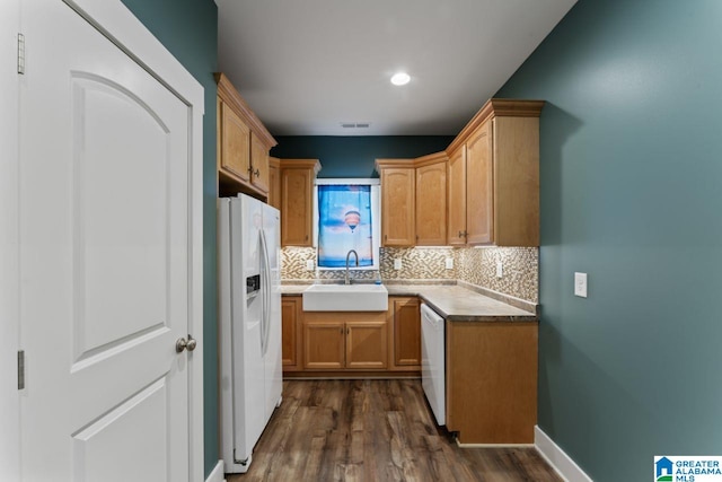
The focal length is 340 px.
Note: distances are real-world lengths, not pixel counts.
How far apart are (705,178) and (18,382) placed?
6.76ft

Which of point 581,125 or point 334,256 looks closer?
point 581,125

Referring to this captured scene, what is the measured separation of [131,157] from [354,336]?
2.67m

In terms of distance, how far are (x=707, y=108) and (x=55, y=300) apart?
2.08 m

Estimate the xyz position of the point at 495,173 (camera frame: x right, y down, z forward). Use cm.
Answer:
(87, -44, 224)

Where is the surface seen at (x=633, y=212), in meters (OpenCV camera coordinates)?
(1.18, -0.12, 1.49)

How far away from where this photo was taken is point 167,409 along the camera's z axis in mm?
1382

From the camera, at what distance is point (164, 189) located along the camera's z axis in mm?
1368

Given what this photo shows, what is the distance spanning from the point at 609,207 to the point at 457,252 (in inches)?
92.9

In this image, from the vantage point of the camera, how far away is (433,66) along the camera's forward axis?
99.4 inches

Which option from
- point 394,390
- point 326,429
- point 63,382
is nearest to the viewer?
point 63,382

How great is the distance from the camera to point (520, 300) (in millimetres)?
2486

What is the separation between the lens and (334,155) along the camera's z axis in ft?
13.2

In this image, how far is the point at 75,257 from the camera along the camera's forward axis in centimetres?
95

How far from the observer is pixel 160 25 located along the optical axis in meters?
1.38

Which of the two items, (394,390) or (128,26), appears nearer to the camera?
(128,26)

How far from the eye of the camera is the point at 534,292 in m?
2.33

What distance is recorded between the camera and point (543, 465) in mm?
2066

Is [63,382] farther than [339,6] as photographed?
No

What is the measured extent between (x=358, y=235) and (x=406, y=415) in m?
1.99

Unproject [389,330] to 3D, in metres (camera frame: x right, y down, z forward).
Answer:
(0.29, 0.89, 3.43)

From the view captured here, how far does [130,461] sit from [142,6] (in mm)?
1591

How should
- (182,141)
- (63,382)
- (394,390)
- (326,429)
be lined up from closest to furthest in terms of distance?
(63,382)
(182,141)
(326,429)
(394,390)
